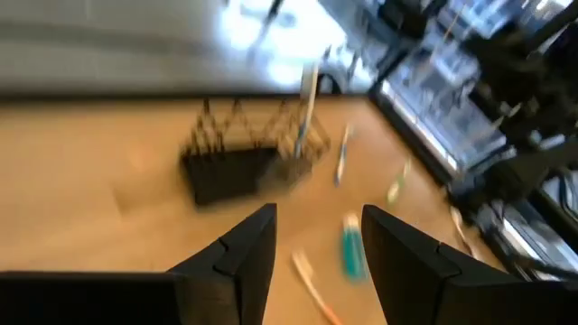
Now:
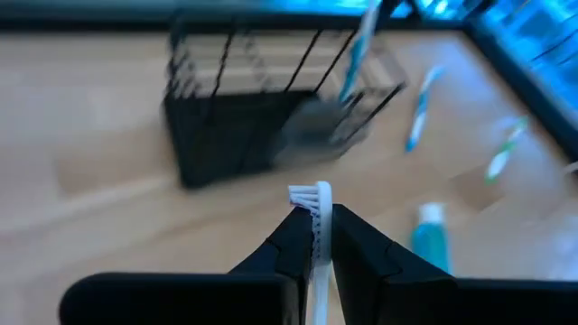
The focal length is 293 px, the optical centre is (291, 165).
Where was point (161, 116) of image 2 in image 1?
[175, 162]
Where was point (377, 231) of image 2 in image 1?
on the gripper
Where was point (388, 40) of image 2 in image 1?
[318, 106]
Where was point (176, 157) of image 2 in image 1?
[189, 189]
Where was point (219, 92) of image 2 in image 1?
[210, 146]
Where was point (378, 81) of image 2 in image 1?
[314, 139]
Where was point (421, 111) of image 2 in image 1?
[342, 156]
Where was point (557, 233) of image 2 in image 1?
[433, 235]
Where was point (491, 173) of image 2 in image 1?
[390, 197]
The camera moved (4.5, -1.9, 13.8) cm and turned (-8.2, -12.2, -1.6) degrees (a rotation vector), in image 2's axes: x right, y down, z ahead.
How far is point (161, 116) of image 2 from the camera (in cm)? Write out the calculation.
In image 1: (175, 162)
Lens distortion: small
With the camera's turn undone = (175, 162) rotated by (8.2, 12.2, 1.6) degrees = (242, 119)
Disparity in x = 242 − 161 = 81 px
Pixels from centre = 242 − 291 = -49 px
Depth = (focal length × move right − pixels from centre × move ahead) / disparity = (293 × 4.5 − (-49) × 13.8) / 81 = (1318.5 − (-676.2)) / 81 = 1994.7 / 81 = 24.6 cm
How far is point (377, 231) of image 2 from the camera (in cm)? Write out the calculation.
In image 1: it moves with the camera, so can't triangulate
Depth by eye ≈ 8.1 cm
